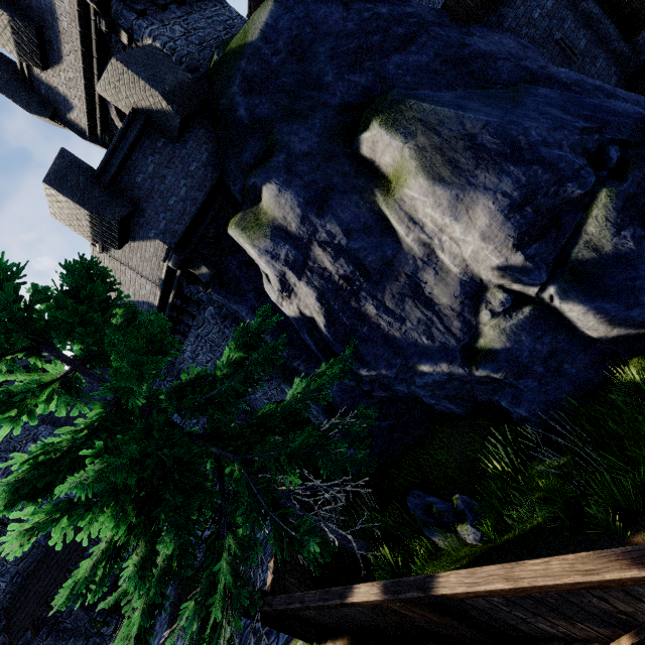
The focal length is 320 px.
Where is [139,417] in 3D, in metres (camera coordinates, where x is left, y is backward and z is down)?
(3.45, -6.08, 1.80)

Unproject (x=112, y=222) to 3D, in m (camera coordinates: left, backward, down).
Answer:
(5.47, -8.39, -2.61)

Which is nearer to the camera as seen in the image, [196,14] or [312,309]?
[312,309]

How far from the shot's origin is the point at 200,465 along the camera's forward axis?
4.32 m

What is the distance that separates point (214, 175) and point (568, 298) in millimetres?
8741

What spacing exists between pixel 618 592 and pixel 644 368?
459 cm

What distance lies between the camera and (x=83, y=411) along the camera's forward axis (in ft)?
20.1

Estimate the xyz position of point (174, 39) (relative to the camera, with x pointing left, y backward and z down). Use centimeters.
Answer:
(453, -990, -868)

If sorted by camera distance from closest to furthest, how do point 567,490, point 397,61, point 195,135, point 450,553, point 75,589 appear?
point 75,589 → point 567,490 → point 450,553 → point 397,61 → point 195,135

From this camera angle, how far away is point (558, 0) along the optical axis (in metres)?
9.17

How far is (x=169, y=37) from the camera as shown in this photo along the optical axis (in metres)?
9.82

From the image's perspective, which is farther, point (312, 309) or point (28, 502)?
point (312, 309)

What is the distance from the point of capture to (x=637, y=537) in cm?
364

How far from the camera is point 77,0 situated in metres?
8.99

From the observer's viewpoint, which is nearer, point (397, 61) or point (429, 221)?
point (429, 221)

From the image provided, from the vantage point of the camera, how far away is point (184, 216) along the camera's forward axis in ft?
29.7

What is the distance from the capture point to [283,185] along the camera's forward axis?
7332mm

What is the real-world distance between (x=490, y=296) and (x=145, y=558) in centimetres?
670

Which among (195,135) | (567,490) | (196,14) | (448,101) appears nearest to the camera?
(567,490)

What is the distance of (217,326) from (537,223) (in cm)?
1068

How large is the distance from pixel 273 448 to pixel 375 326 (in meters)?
3.42

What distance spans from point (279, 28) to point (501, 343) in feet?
30.6

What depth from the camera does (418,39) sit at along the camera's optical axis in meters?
7.69
